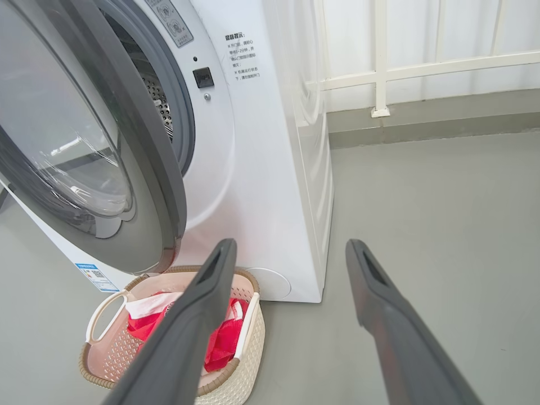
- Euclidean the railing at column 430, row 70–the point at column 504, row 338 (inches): 41.9
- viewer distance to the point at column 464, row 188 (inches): 32.2
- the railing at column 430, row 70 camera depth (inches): 44.6
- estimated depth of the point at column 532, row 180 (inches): 30.4
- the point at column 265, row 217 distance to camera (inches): 18.0
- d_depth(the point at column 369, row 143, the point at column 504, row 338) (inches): 28.8
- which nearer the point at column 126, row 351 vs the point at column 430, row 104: point at column 126, row 351
